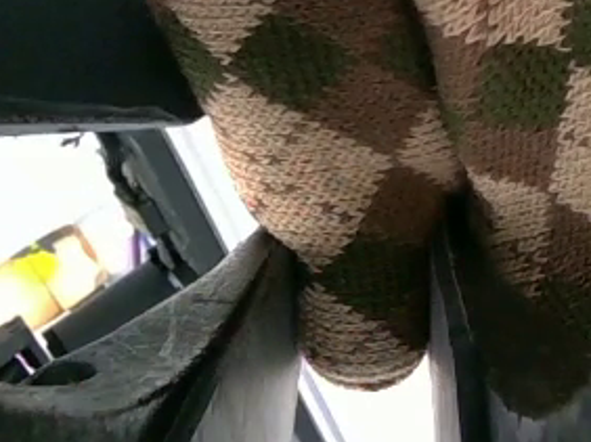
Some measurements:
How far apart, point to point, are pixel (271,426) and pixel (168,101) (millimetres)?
About 46 mm
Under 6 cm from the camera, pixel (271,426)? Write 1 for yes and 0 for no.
0
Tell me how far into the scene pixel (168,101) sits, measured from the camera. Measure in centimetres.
About 12 cm
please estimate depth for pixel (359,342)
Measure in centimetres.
About 13 cm
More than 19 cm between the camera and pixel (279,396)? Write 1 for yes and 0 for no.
0
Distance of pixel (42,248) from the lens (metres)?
About 0.76 m
